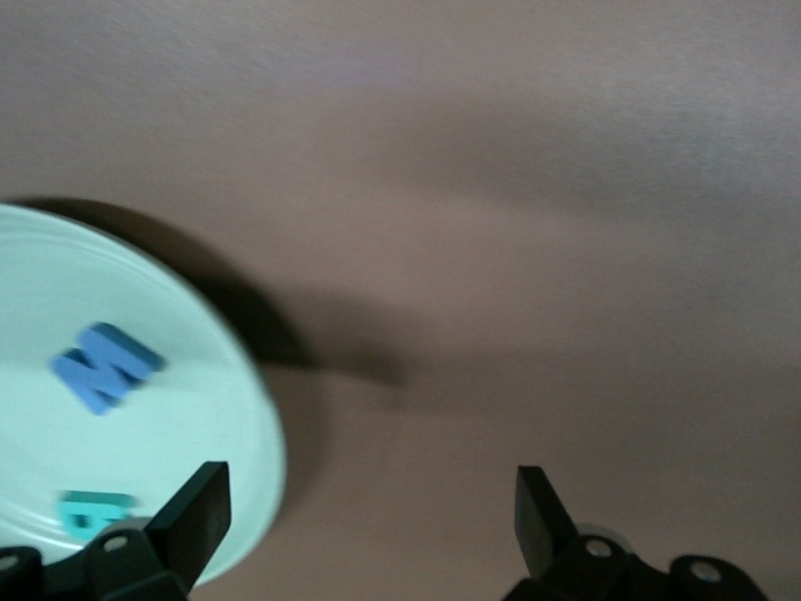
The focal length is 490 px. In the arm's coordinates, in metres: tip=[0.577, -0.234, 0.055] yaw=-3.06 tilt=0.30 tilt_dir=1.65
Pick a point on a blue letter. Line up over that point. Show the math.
Blue letter: pixel (107, 363)
Going straight down, the gripper lands at: (381, 390)
Gap right in the picture ≈ -0.116 m
Gap up in the picture ≈ 0.020 m
Picture right, in the arm's axes = (cos(yaw), sin(yaw)) = (cos(-3.06), sin(-3.06)) = (-0.997, -0.082)
Picture up, in the arm's axes = (-sin(yaw), cos(yaw)) = (0.082, -0.997)
Move = gap right · picture right + gap up · picture up = -0.116 · (-0.997, -0.082) + 0.020 · (0.082, -0.997) = (0.117, -0.010) m
Target = tip + move = (0.577, -0.234) + (0.117, -0.010) = (0.694, -0.244) m
Distance to move = √(0.117² + (-0.010)²) = 0.117 m
Lined up already (within 0.02 m)? 0.117 ≥ 0.02, so no
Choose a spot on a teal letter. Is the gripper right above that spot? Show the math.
Teal letter: pixel (93, 508)
Going straight down, the gripper lands at: (381, 390)
Gap right in the picture ≈ -0.146 m
Gap up in the picture ≈ -0.062 m
Picture right, in the arm's axes = (cos(yaw), sin(yaw)) = (cos(-3.06), sin(-3.06)) = (-0.997, -0.082)
Picture up, in the arm's axes = (-sin(yaw), cos(yaw)) = (0.082, -0.997)
Move = gap right · picture right + gap up · picture up = -0.146 · (-0.997, -0.082) + (-0.062) · (0.082, -0.997) = (0.140, 0.074) m
Target = tip + move = (0.577, -0.234) + (0.140, 0.074) = (0.717, -0.160) m
Distance to move = √(0.140² + 0.074²) = 0.158 m
Lined up (within 0.02 m)? 0.158 ≥ 0.02, so no
